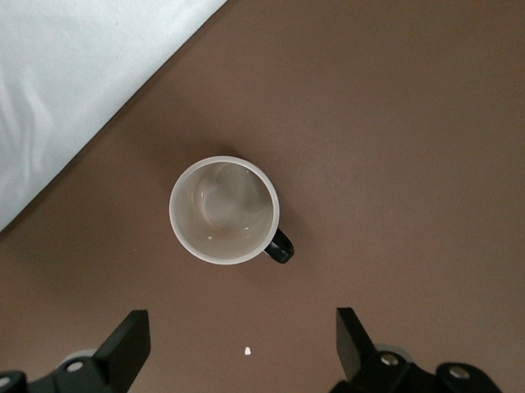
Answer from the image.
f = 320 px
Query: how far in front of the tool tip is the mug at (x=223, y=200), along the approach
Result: About 19.6 cm along the axis.
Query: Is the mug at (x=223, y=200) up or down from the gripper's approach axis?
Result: Move the gripper up.
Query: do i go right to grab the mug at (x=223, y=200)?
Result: no
